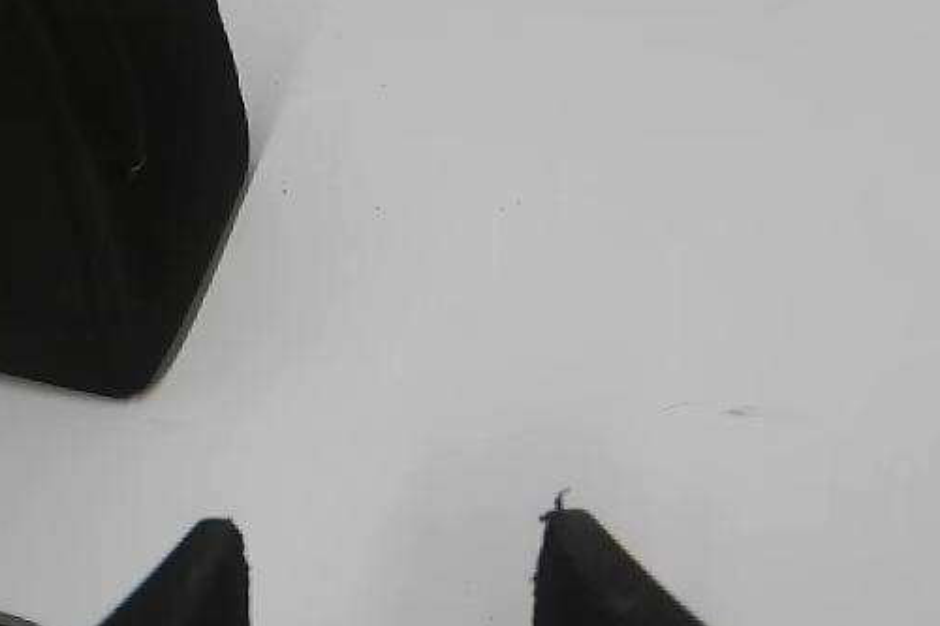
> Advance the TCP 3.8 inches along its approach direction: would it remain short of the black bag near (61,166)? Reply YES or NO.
YES
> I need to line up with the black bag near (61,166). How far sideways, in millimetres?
109 millimetres to the left
